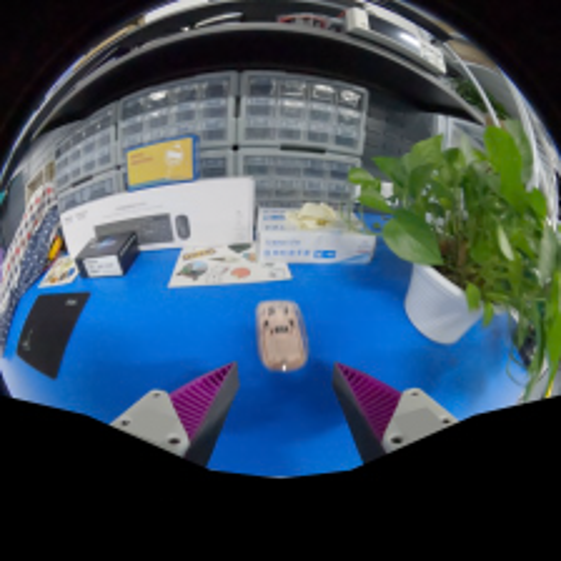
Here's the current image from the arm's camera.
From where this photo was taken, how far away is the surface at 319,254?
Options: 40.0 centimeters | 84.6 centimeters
40.0 centimeters
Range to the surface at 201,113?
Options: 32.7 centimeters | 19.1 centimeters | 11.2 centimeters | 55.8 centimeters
32.7 centimeters
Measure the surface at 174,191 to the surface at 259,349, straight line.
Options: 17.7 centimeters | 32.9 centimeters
32.9 centimeters
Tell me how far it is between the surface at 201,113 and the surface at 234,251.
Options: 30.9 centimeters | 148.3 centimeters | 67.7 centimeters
30.9 centimeters
